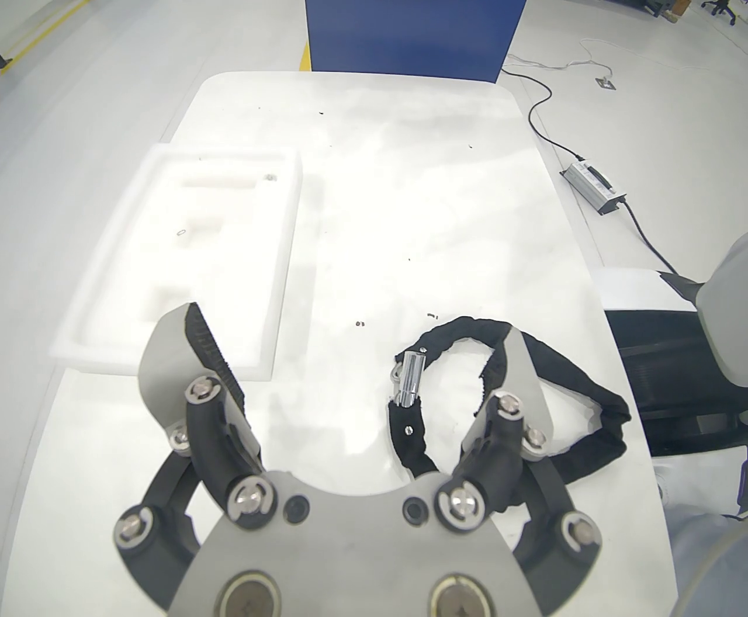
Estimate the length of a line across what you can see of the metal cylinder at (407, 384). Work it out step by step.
Actual size ≈ 4.9 cm
Opposite edges: (402, 406), (416, 351)
Apparent size = √((416 − 402)² + (406 − 351)²) = 57 px
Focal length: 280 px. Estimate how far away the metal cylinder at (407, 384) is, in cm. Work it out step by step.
Distance from the camera = focal length × actual size ÷ apparent size = 280 × 4.9 ÷ 57 = 24.1 cm
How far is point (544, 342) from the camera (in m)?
0.30
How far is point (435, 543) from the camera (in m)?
0.05
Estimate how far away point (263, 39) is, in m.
1.76
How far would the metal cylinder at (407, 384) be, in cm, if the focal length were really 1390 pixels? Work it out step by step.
Distance from the camera = focal length × actual size ÷ apparent size = 1390 × 4.9 ÷ 57 = 119.5 cm
